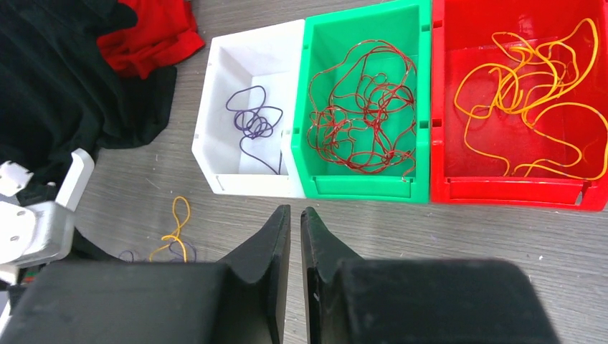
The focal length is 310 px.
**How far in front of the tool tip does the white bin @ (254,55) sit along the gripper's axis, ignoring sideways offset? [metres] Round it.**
0.27m.

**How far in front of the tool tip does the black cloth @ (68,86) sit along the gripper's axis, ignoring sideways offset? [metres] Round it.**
0.27m.

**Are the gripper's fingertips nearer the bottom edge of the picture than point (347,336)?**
No.

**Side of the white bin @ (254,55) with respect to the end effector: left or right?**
Left.

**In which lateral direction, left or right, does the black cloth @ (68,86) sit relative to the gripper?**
Left.

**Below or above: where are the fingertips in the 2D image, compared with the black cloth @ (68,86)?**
Below.

